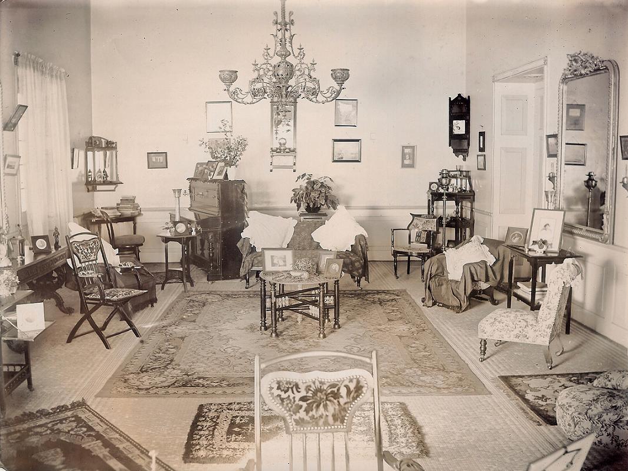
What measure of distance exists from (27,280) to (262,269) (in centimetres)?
218

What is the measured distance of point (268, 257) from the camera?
5.93 m

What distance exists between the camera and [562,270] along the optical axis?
4615mm

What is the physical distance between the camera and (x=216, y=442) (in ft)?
12.1

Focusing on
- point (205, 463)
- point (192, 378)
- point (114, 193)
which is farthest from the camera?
point (114, 193)

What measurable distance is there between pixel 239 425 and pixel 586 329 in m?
3.80

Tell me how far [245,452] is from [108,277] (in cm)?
339

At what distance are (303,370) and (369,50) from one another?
5.69 metres

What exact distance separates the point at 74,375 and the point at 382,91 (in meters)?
6.34

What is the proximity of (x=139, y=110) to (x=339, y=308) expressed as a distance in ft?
12.9

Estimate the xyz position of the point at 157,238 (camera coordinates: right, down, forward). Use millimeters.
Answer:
(-2311, 48, 8463)

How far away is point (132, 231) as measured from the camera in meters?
8.35

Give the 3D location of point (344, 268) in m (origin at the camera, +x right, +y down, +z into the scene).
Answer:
(0.40, 0.43, 7.60)

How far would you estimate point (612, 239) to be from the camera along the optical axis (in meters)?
5.43

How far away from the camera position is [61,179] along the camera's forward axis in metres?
6.73

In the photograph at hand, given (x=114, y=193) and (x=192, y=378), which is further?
(x=114, y=193)

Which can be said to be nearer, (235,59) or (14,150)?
(14,150)

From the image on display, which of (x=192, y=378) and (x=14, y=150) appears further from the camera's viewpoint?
(x=14, y=150)

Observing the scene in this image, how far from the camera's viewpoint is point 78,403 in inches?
166

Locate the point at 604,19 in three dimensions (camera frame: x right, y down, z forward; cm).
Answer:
(272, -202, 536)

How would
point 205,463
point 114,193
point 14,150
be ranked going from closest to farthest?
1. point 205,463
2. point 14,150
3. point 114,193

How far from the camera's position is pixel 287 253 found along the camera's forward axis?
5.94 meters

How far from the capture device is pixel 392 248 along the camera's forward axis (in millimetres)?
8663
